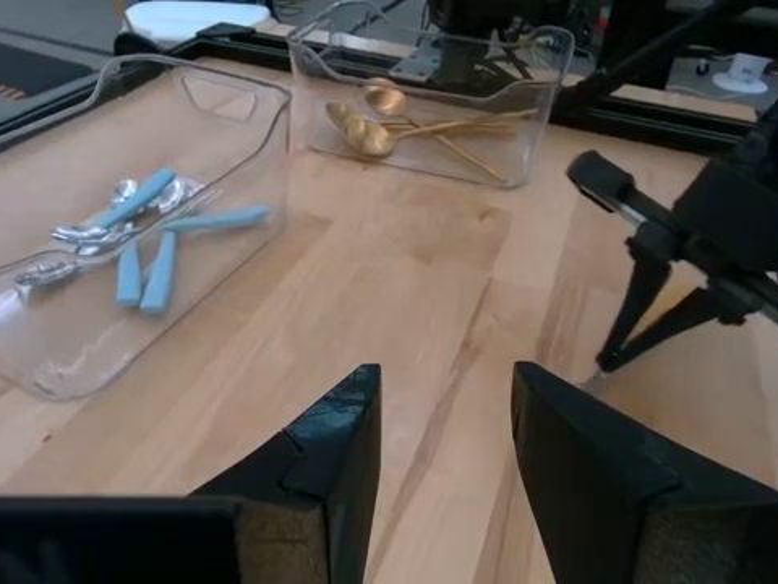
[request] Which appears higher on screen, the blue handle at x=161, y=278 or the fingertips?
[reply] the blue handle at x=161, y=278
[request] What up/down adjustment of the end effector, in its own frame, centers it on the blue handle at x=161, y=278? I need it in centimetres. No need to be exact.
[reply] 6 down
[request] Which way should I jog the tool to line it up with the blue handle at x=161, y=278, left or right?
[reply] left
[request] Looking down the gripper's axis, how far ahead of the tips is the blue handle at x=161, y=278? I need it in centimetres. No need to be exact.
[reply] 26
